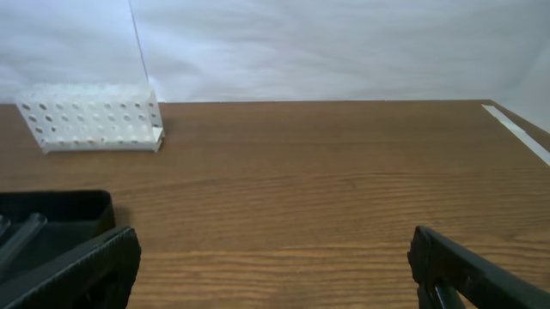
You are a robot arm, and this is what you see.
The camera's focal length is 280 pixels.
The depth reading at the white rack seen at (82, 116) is 411 mm.
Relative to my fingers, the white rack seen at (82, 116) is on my left.
